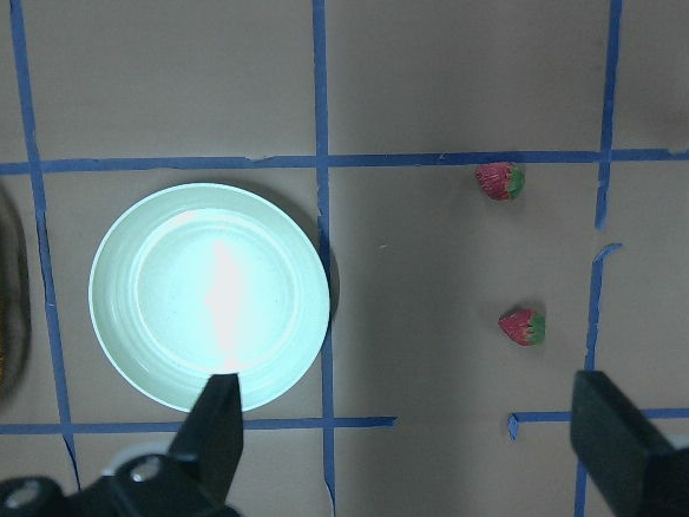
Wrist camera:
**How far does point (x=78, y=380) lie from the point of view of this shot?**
roughly 0.503 m

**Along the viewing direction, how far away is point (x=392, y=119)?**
roughly 0.452 m

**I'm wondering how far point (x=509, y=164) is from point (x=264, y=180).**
roughly 0.200 m

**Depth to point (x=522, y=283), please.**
roughly 0.478 m

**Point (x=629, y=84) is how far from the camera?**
roughly 0.441 m

